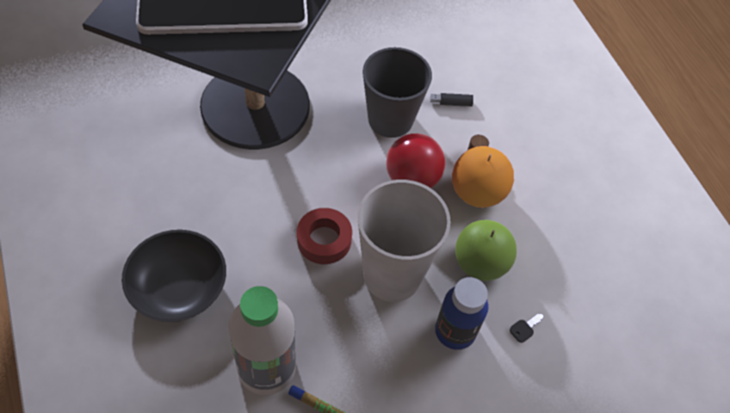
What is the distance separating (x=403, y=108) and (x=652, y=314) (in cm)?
33.5

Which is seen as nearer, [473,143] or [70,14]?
[473,143]

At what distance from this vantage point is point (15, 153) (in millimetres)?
853

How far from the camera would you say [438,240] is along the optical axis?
73.0cm

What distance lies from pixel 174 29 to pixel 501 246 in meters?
0.367

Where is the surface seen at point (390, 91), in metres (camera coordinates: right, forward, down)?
(0.030, 0.908, -0.134)

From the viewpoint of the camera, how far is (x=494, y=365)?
2.485ft

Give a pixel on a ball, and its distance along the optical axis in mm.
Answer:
(416,159), 809 mm

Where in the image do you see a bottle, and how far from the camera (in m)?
(263,342), 0.636 m

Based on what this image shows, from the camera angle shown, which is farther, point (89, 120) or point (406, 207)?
point (89, 120)

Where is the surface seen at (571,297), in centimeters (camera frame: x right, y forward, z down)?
(21.2, 80.2, 9.3)

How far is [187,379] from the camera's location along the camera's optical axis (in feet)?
2.396

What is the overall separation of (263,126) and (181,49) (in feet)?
0.729

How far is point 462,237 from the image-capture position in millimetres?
781

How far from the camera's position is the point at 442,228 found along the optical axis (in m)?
0.720

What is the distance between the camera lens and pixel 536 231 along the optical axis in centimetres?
84.2

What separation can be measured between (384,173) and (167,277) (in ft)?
0.854

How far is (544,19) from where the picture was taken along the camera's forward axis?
101.6cm

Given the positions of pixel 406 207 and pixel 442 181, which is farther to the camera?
pixel 442 181

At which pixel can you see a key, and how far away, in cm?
[524, 328], 77.6 cm
